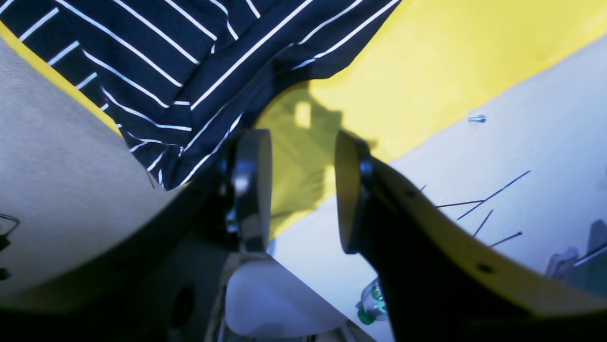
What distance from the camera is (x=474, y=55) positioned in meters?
0.311

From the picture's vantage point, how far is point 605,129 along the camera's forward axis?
401 mm

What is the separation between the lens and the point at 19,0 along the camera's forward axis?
0.766 feet

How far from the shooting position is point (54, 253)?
4.054 feet

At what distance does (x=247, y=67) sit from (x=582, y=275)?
0.855 metres

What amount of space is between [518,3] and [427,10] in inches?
3.74

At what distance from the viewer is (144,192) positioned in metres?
1.112

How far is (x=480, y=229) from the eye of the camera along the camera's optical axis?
1.659ft

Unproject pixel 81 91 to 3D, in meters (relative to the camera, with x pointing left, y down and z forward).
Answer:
(0.224, -0.081, 0.286)

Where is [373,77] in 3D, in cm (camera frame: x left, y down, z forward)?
(-7.6, -10.1, 31.3)

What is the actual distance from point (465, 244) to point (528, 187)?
50.3cm

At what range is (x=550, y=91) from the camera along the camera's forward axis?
0.352m

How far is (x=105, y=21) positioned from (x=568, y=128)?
55.9cm

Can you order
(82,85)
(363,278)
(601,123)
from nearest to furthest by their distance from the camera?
(82,85)
(601,123)
(363,278)

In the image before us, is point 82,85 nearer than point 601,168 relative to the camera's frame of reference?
Yes

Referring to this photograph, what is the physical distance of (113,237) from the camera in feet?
4.006

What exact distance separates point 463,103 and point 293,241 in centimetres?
31.1

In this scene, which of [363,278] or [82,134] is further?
[82,134]

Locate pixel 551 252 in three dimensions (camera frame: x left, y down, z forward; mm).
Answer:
(-496, 164, 582)

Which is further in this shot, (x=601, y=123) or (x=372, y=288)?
(x=372, y=288)

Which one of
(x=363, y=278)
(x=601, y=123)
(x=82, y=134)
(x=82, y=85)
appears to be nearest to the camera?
(x=82, y=85)

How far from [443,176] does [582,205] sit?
299mm

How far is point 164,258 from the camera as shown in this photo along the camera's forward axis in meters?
0.061
